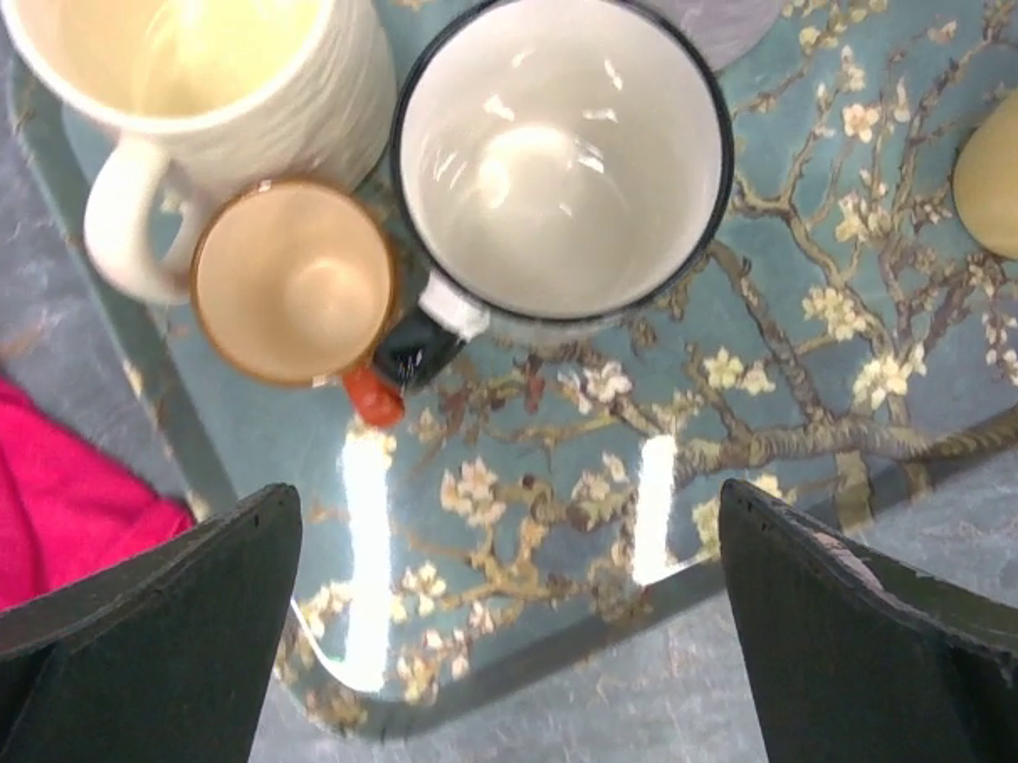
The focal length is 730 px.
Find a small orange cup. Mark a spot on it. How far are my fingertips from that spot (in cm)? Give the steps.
Where the fingertips would meet: pixel (505, 496), depth ≈ 14.9 cm
Small orange cup: pixel (293, 281), depth ≈ 26.7 cm
Forward = object depth − fingertip depth = 26.7 − 14.9 = 11.8 cm
Right of the fingertips ≈ -8.0 cm
Down from the fingertips ≈ -6.4 cm
Distance = √(forward² + right² + down²) = √(11.8² + (-8.0)² + (-6.4)²) = 15.6 cm
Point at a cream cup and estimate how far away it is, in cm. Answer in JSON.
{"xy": [195, 68], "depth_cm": 26.7}
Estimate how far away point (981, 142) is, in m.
0.270
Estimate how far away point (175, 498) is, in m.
0.280
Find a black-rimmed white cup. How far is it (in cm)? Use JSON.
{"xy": [561, 160], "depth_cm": 27.8}
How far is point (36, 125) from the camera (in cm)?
26.7
